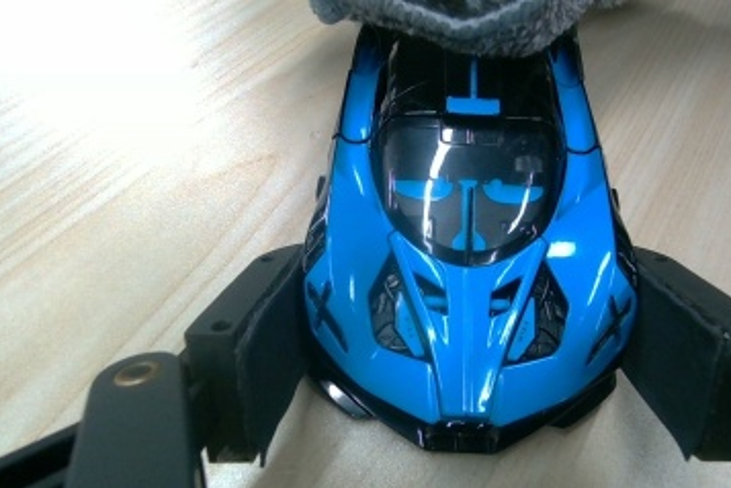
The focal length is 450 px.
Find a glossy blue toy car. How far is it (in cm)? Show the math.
Position in the image: (471, 261)
Endpoints: (308, 237), (630, 244)
Size in the image = sqrt((630 - 308)**2 + (244 - 237)**2) = 322 px
Actual size ~ 6.1 cm
Depth = focal length * actual size / size in the image = 450 * 6.1 / 322 = 8.5 cm
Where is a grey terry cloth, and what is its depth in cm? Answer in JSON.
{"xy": [496, 27], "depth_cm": 9.0}
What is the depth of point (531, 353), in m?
0.076
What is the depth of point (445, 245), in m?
0.083
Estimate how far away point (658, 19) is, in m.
0.175
